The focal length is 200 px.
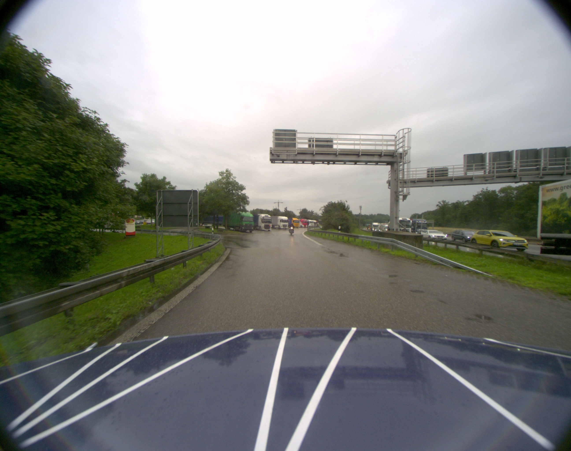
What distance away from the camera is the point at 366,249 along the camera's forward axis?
492 inches

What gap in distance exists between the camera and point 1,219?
3664mm

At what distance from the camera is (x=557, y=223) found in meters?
10.1

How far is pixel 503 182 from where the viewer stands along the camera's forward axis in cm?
1751

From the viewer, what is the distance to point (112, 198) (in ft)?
22.6

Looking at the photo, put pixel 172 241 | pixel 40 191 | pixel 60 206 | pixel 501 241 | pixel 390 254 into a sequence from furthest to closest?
1. pixel 172 241
2. pixel 501 241
3. pixel 390 254
4. pixel 60 206
5. pixel 40 191

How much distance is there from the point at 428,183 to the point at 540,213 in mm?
8750

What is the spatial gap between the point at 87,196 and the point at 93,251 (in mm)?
2102

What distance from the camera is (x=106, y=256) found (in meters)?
6.73

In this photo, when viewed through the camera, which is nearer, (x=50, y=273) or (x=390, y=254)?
(x=50, y=273)

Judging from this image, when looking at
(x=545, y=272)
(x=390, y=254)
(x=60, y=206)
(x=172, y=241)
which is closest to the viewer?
(x=60, y=206)

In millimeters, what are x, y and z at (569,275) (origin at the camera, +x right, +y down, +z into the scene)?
(8510, 1425, 6033)

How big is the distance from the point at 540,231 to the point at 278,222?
5570 centimetres

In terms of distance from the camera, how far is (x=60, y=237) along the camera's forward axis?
444cm

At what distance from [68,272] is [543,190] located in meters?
21.4

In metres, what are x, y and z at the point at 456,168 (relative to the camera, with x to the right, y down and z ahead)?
(15.44, -5.36, 18.25)

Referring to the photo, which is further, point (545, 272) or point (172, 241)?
point (172, 241)

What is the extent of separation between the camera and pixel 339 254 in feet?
35.5

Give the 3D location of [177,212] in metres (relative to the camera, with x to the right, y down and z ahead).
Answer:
(-6.62, -0.92, 12.15)

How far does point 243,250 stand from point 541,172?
2511 cm

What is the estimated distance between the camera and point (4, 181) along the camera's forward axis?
355 cm

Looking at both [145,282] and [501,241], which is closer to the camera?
[145,282]

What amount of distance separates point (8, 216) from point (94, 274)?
1667cm
